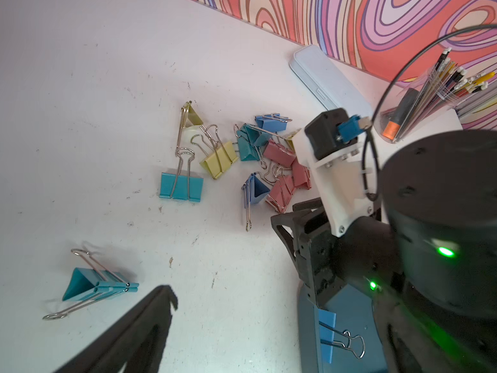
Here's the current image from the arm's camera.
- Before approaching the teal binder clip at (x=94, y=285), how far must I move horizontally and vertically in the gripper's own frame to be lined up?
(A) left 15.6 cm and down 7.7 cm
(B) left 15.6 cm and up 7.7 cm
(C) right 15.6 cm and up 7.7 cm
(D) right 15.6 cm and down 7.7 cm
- (A)
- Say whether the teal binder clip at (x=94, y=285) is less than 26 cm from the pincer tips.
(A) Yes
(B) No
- (A)
